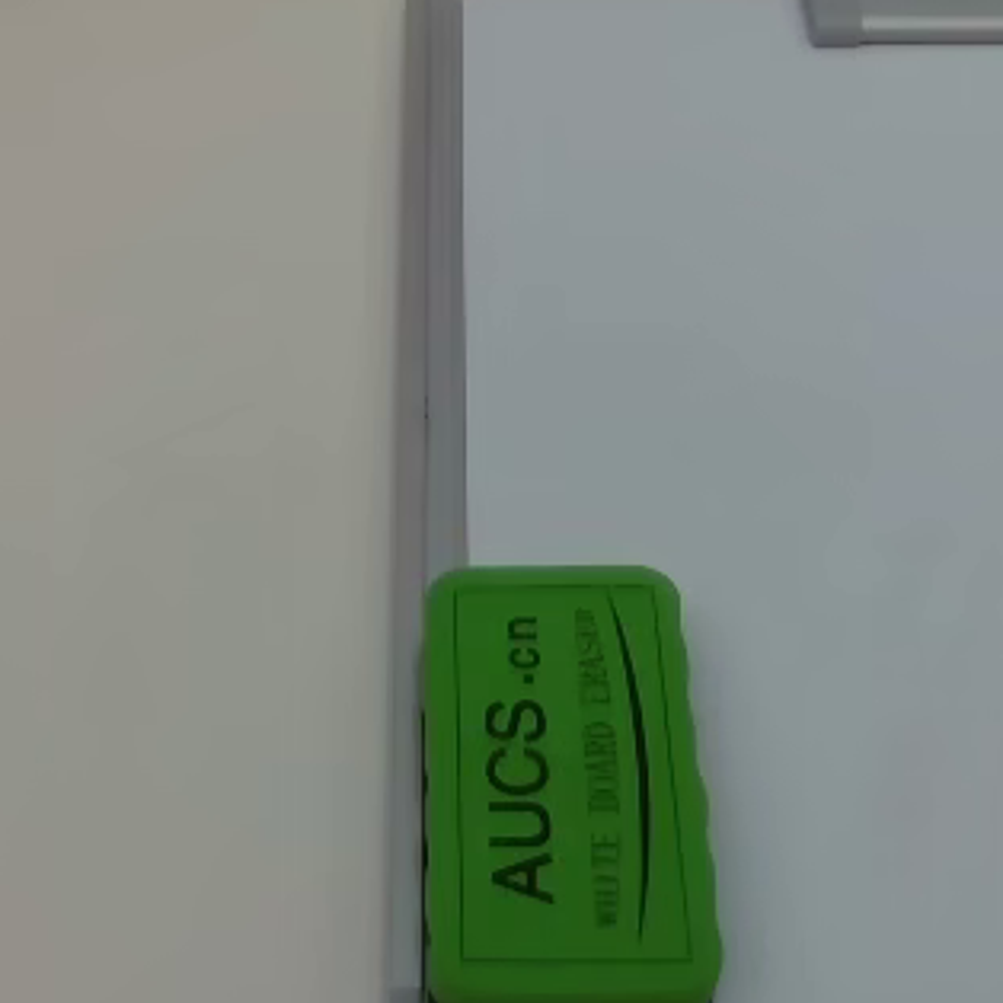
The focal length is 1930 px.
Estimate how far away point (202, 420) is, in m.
0.467
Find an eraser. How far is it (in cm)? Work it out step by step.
Location: (563, 803)
Endpoints: (423, 803), (704, 803)
Apparent size = 704 - 423 = 281 px
Actual size: about 5.5 cm
Depth = focal length * actual size / apparent size = 1930 * 5.5 / 281 = 37.8 cm
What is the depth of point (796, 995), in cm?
38.0
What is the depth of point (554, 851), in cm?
36.9
